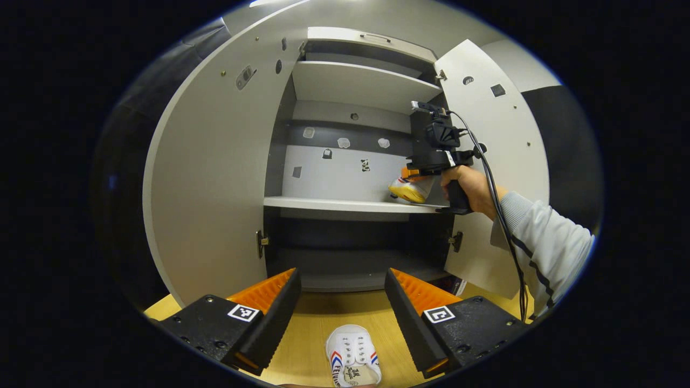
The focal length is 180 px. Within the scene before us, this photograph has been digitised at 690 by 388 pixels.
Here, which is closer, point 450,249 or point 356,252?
point 450,249

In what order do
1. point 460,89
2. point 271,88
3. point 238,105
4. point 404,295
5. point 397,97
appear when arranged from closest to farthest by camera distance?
point 404,295, point 238,105, point 271,88, point 460,89, point 397,97

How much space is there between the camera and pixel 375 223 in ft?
1.879

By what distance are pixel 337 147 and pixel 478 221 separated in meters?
0.511

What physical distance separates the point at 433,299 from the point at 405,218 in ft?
1.723

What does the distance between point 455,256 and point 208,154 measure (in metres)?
0.503

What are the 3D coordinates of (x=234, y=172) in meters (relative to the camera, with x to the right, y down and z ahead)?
(-0.141, -0.034, 0.188)

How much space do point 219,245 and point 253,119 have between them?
0.664ft

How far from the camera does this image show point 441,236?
0.408m

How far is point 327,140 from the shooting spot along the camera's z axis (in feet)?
1.917

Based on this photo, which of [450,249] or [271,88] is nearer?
[271,88]

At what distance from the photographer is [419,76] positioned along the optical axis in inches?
19.92

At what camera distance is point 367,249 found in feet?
1.750

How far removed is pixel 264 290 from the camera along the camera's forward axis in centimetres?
10.1

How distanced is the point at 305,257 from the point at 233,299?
376 millimetres

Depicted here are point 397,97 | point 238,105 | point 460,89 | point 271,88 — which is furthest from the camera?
point 397,97

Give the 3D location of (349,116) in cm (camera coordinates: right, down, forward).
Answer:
(1.9, -33.9, 59.0)

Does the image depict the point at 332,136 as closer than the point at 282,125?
No

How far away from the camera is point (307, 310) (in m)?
0.337

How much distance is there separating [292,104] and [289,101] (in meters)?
0.077

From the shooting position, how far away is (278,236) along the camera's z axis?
1.592 ft

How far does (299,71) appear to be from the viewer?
389 mm

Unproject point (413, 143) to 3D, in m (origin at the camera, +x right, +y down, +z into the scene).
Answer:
(0.275, -0.236, 0.615)
